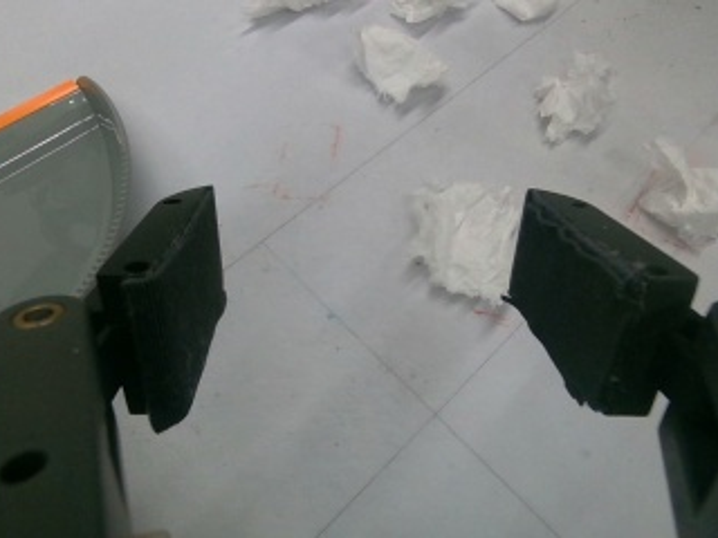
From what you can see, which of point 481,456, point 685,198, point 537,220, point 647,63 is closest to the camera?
point 537,220

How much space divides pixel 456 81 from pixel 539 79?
0.039 metres

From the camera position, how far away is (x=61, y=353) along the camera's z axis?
0.065 m

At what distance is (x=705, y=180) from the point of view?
18.5 cm

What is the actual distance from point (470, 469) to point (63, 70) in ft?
0.861

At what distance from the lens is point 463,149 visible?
0.214m

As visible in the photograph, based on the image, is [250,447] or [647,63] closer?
[250,447]

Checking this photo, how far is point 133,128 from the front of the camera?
0.221m

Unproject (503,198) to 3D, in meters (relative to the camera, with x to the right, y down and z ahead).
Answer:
(0.058, -0.028, 0.197)

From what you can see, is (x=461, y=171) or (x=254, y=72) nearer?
(x=461, y=171)

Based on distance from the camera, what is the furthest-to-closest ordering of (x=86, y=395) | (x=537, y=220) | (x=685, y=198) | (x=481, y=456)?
1. (x=685, y=198)
2. (x=481, y=456)
3. (x=537, y=220)
4. (x=86, y=395)

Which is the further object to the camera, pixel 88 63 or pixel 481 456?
pixel 88 63

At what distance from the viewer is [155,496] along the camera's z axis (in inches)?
5.74

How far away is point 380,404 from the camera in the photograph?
16.1 centimetres

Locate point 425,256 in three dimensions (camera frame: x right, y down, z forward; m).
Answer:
(0.025, -0.005, 0.186)

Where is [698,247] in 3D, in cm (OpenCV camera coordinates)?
(12.9, -0.8, 19.0)

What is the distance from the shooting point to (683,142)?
0.703 feet

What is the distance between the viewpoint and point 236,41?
24.9cm

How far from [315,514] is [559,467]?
0.076m

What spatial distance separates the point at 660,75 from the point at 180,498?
26.9cm

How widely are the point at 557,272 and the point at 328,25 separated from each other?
0.699ft

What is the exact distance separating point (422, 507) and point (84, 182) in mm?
185

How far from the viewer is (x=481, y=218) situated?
192mm
